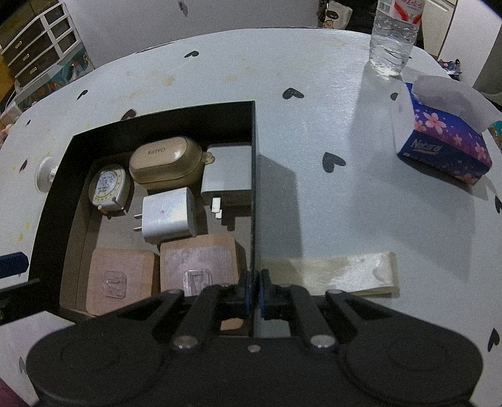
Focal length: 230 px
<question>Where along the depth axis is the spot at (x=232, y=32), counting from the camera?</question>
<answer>35.7 cm</answer>
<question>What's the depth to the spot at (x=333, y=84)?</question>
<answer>26.8 cm</answer>
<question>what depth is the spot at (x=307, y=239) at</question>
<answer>18.9 cm</answer>
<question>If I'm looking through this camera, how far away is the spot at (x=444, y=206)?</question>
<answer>18.8 cm</answer>
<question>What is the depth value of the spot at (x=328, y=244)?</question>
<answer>18.6 cm</answer>
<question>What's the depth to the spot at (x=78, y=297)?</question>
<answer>17.7 cm</answer>
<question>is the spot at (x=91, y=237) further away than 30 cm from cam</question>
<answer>no</answer>
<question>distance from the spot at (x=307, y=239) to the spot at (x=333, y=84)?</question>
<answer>22.2 cm</answer>
